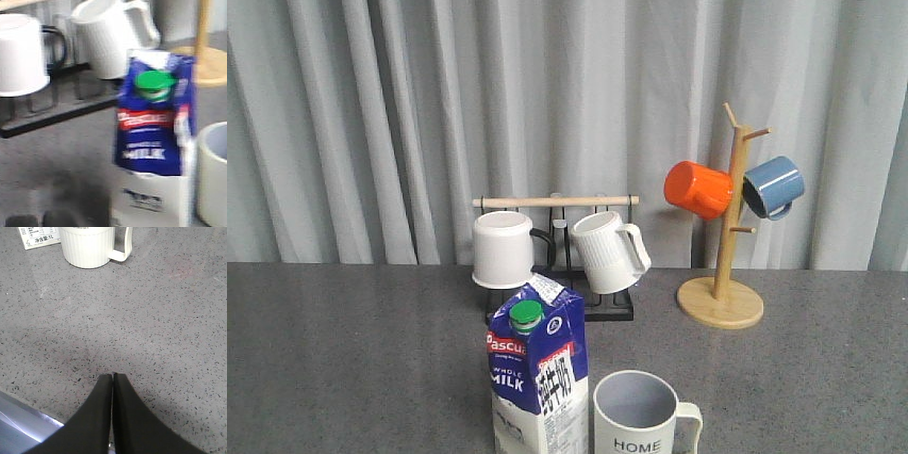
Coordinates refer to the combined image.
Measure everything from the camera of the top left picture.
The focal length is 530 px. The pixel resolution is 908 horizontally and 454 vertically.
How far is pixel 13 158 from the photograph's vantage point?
70.5 cm

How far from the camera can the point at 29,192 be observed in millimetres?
649

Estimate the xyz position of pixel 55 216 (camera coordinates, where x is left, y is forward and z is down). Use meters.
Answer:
(0.012, 0.109, 0.021)

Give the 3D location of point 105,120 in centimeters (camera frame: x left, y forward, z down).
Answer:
(1.1, 79.0, 1.0)

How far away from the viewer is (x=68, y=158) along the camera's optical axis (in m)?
0.71

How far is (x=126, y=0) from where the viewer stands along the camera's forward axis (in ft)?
3.05

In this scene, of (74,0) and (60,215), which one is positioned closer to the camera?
(60,215)

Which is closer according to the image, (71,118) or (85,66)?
(71,118)

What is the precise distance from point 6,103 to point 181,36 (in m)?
0.38

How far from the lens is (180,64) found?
0.51m

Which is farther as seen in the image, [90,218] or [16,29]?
[16,29]

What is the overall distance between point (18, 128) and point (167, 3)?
38.8 cm

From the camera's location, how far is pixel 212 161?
563 millimetres

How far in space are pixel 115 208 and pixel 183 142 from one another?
0.367 feet

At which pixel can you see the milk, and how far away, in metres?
[153, 163], 0.505 metres

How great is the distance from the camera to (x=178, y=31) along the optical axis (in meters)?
1.01

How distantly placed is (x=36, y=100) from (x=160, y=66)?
1.172 ft

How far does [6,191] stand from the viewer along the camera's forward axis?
0.65m
